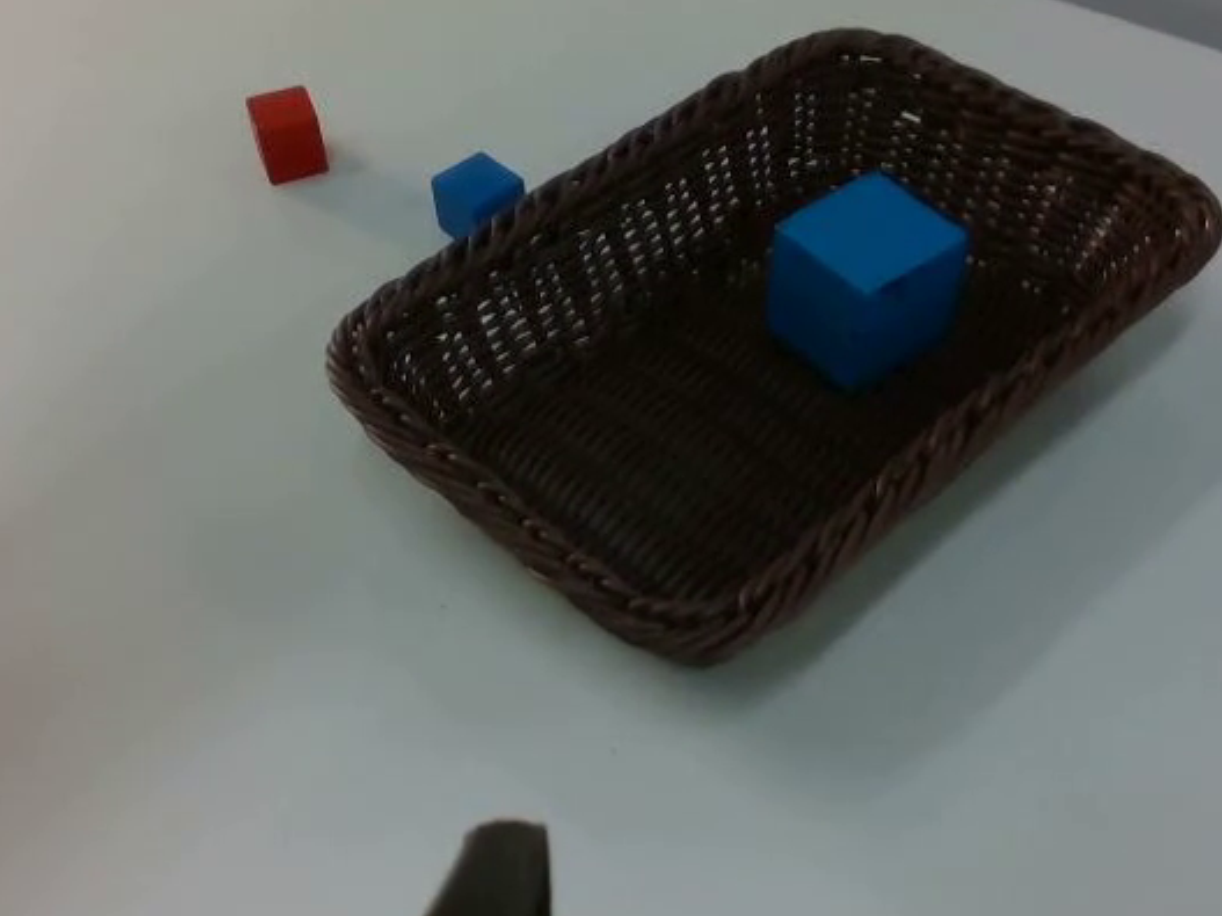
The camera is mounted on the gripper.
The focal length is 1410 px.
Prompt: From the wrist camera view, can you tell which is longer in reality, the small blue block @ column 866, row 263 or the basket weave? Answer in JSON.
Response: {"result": "basket weave"}

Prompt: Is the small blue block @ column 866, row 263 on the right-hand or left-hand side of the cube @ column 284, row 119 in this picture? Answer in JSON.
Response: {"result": "right"}

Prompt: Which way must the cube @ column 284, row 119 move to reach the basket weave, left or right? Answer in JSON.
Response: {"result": "right"}

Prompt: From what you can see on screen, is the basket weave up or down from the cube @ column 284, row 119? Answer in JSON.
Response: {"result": "down"}

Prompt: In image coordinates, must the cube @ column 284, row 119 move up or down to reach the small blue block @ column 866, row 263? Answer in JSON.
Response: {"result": "down"}

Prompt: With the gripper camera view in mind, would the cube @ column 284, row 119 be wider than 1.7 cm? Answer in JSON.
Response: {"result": true}

